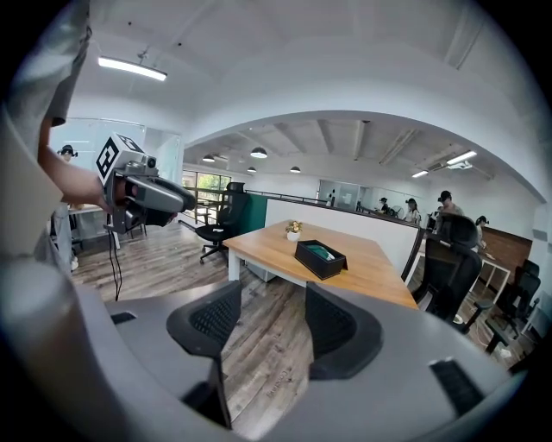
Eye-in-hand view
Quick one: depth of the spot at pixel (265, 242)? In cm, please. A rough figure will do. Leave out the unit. 81
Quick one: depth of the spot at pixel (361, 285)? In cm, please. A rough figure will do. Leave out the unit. 48
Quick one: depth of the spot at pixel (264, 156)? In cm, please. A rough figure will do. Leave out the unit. 384
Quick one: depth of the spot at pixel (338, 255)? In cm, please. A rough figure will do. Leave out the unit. 56
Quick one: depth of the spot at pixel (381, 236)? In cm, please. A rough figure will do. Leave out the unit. 115
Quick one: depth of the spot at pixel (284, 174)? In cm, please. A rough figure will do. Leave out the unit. 702
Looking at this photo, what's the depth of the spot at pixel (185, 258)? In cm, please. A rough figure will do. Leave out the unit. 165
